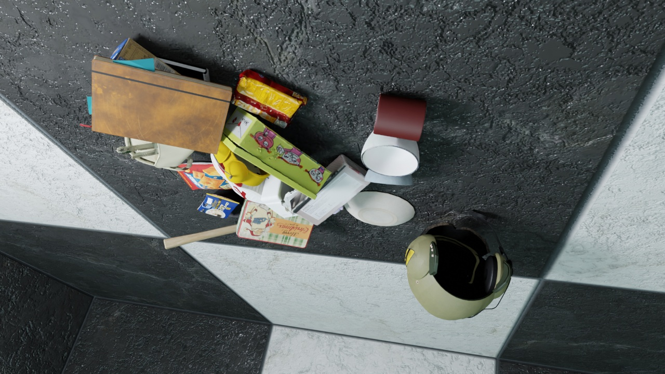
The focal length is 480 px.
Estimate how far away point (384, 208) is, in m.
1.251
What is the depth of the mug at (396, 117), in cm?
86.9
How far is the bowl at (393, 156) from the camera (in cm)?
95.2
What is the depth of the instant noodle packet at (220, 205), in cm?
129.4
